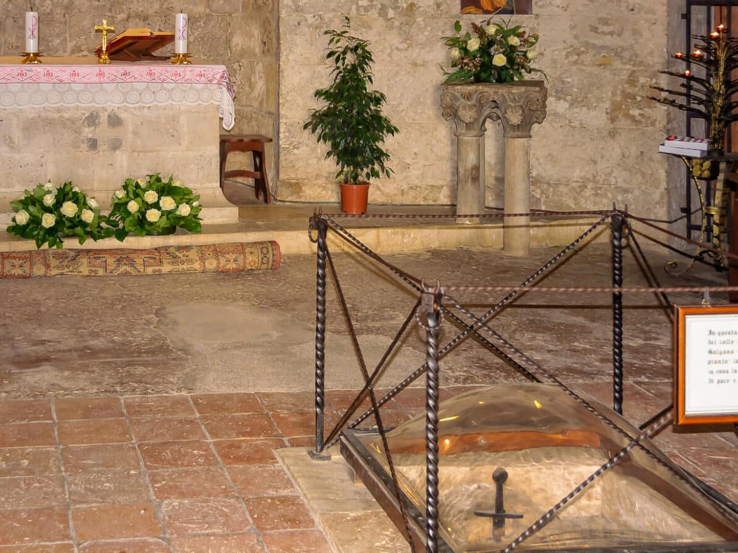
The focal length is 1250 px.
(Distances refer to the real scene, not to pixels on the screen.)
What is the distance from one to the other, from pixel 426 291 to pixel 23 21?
380 inches

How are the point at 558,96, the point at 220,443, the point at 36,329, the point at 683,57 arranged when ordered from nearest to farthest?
the point at 220,443 < the point at 36,329 < the point at 683,57 < the point at 558,96

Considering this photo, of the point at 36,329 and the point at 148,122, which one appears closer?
the point at 36,329

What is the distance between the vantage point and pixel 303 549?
3.77 m

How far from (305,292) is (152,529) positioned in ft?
12.5

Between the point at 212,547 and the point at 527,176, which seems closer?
the point at 212,547

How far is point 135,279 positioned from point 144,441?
339 centimetres

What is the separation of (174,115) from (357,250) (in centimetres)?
169

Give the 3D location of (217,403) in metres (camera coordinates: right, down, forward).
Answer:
(-0.63, 0.53, 5.28)

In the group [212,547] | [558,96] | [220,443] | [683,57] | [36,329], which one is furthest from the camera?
[558,96]

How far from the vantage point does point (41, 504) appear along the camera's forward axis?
4.10m

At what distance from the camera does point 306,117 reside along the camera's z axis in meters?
10.6

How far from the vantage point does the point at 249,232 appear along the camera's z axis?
9.05m

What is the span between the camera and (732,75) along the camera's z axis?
10.3 m

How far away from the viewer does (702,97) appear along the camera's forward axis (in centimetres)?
1018

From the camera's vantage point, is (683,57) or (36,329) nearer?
(36,329)

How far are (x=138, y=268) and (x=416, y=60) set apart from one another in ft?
11.2

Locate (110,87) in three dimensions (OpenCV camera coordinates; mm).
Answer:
(-1857, -1366, 9035)

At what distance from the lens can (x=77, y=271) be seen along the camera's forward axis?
318 inches

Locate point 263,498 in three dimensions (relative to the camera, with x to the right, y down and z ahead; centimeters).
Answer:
(-35, 73, 419)

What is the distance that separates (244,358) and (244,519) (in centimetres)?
209

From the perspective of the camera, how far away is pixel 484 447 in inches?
158

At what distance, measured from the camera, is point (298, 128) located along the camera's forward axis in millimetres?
10584
